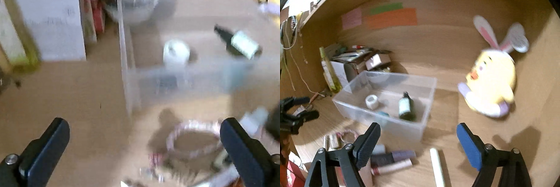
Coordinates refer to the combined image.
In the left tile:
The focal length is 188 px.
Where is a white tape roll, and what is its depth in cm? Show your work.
Location: (176, 52)
Opposite edges: (163, 53), (191, 53)
Apparent span = 191 − 163 = 28 px
True span ≈ 4.1 cm
Distance = focal length × true span / apparent span = 188 × 4.1 / 28 = 27.5 cm
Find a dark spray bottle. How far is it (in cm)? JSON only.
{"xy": [237, 44], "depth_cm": 27.0}
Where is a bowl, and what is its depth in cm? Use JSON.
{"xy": [136, 10], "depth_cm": 30.2}
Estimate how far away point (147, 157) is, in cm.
19.2
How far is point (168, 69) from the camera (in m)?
0.182
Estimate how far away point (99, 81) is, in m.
0.268
